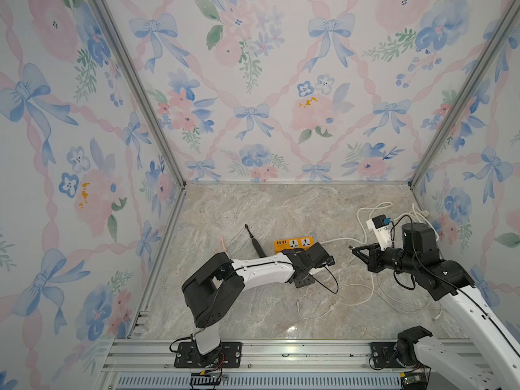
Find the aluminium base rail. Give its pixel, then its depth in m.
(362, 364), 0.742 m
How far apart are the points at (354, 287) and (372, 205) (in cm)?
42.1
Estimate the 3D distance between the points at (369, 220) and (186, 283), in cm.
48.5
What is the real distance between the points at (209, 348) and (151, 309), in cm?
35.0
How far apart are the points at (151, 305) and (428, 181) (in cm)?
128.8
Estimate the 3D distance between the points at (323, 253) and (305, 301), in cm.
26.3
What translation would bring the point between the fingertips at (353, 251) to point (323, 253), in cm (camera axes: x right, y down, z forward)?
-9.8, 0.0, -3.3
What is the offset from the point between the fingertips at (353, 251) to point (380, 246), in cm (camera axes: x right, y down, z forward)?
4.4, -3.0, -9.1
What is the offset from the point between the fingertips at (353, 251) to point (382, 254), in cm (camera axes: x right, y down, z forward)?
4.9, -0.9, -9.4
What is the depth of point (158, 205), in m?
1.06
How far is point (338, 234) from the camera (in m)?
1.04
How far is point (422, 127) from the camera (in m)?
1.03
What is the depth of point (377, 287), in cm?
89.7
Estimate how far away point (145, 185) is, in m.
0.96
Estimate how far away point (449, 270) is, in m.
0.51
